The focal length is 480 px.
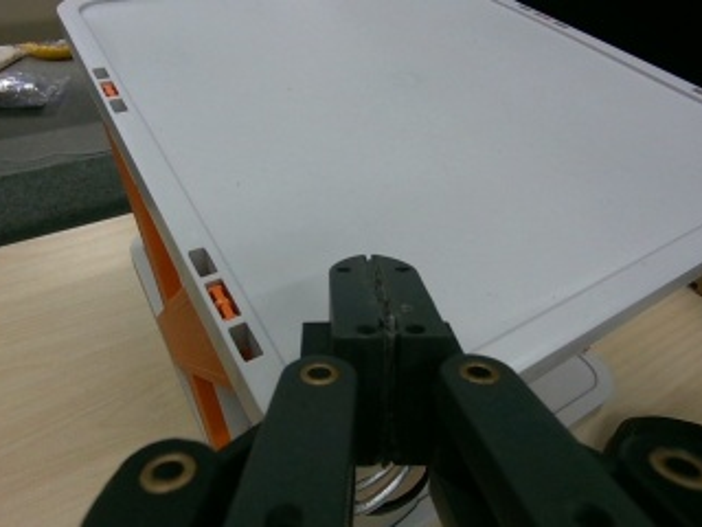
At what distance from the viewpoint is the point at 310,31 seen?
220 mm

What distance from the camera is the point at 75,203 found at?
1.24 metres

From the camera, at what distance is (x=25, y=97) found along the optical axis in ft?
4.96

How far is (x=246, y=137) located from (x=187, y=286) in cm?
6.9

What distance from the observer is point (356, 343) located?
7.5cm

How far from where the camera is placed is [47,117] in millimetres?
1489

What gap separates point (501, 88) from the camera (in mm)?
203

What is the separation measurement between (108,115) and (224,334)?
0.359ft

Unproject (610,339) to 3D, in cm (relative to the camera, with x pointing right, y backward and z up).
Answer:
(18.3, -34.2, -5.3)

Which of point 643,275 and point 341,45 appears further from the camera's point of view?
point 341,45

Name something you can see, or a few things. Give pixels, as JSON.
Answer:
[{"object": "orange posts", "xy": [196, 330]}]

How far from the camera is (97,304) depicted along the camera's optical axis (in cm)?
30.8

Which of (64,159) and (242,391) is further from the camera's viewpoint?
(64,159)

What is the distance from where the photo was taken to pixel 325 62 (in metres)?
0.20

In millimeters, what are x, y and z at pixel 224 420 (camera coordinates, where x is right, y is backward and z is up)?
(-55, -203, -68)

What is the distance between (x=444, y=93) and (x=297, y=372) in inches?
6.26

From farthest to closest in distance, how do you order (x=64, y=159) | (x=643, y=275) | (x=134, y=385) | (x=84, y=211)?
(x=64, y=159) → (x=84, y=211) → (x=134, y=385) → (x=643, y=275)

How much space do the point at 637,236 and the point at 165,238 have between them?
13.4cm
